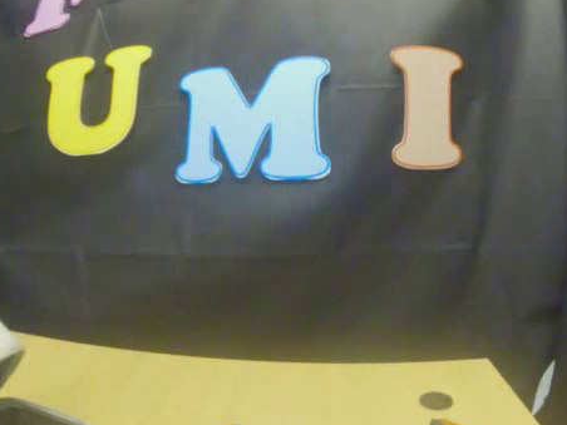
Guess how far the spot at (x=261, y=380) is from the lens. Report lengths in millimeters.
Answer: 616
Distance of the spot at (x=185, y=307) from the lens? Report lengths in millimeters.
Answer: 799
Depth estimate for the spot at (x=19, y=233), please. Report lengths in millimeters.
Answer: 841
